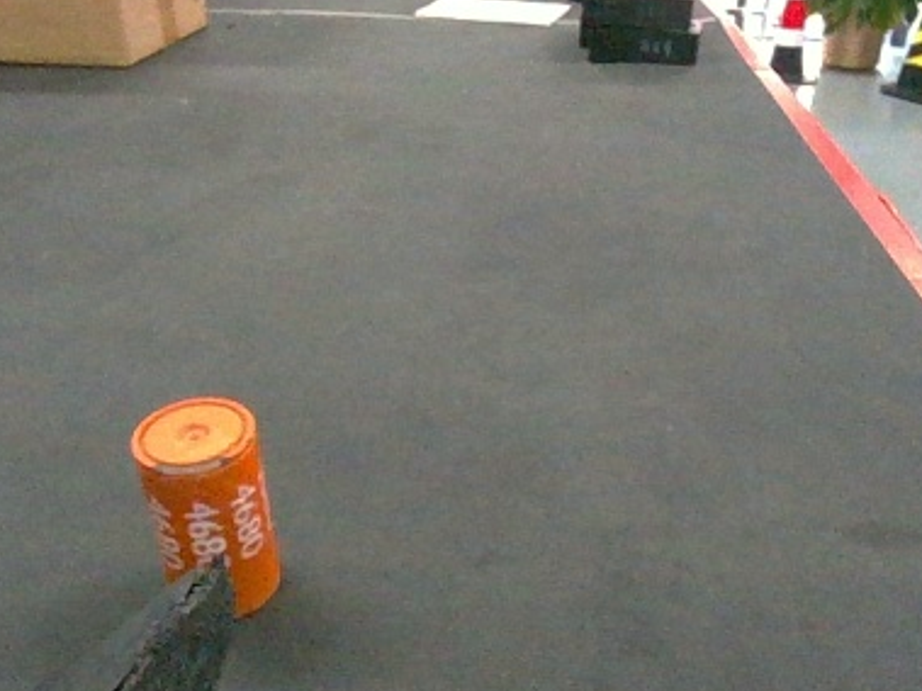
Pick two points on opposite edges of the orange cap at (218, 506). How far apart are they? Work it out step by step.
Physical size: about 4.2 cm
Edges: (154, 519), (268, 497)
Apparent size = sqrt((268 - 154)^2 + (519 - 497)^2) = 116 px
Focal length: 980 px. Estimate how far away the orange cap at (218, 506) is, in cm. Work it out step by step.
Depth = focal length * physical size / apparent size = 980 * 4.2 / 116 = 35.5 cm
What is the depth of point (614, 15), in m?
1.19
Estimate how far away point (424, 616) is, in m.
0.40
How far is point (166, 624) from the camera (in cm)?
8.9
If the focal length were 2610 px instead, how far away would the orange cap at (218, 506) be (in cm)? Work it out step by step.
Depth = focal length * physical size / apparent size = 2610 * 4.2 / 116 = 94.5 cm
